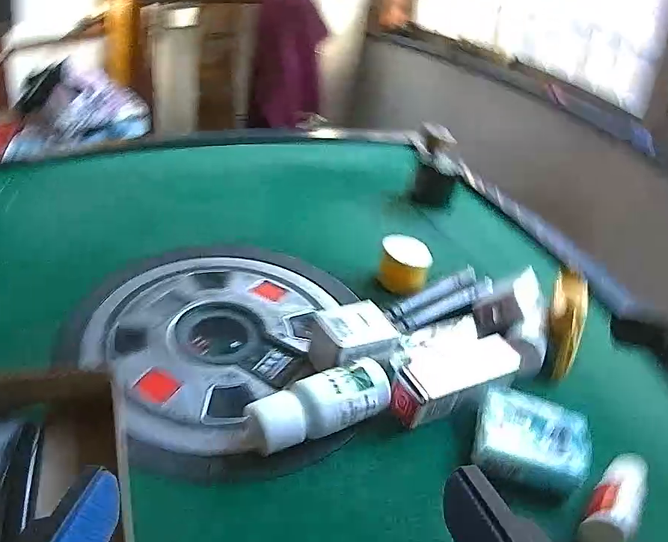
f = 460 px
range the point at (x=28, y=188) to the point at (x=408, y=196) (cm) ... 47
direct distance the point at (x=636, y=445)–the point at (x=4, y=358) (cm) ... 47
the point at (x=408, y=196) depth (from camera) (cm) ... 56
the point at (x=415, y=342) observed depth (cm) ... 31
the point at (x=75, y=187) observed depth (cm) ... 48
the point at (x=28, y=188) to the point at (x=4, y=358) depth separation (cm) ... 22
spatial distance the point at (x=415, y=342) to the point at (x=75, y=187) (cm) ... 42
